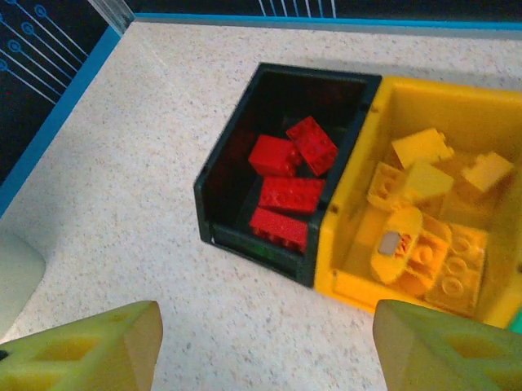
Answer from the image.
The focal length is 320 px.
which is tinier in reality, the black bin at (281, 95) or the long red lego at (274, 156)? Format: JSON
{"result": "long red lego"}
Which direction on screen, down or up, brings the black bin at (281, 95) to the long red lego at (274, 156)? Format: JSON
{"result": "down"}
